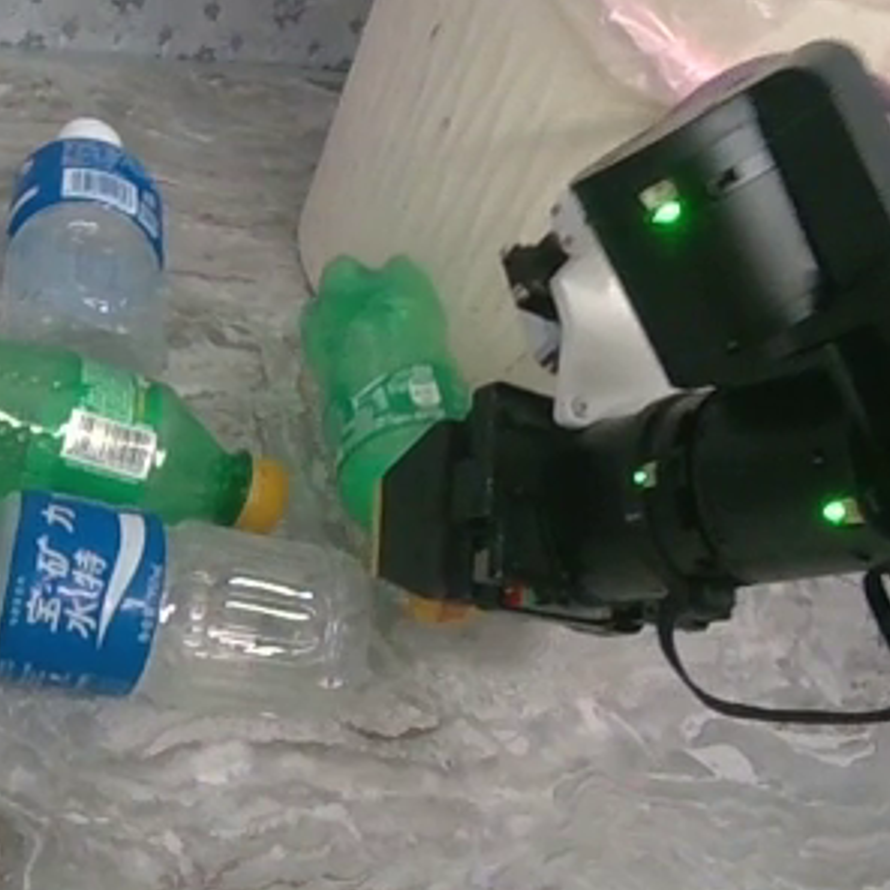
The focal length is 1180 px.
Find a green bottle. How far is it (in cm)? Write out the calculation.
Location: (371, 398)
Edges: (324, 402), (455, 371)
Apparent span = √((455 − 324)² + (402 − 371)²) = 135 px
Actual span ≈ 5.4 cm
Distance from the camera = focal length × actual span / apparent span = 1180 × 5.4 / 135 = 47.2 cm
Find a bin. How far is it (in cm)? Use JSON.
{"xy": [470, 82], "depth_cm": 48.3}
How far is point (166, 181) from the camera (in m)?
0.608
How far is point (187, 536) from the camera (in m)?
0.393
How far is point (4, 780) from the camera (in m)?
0.373
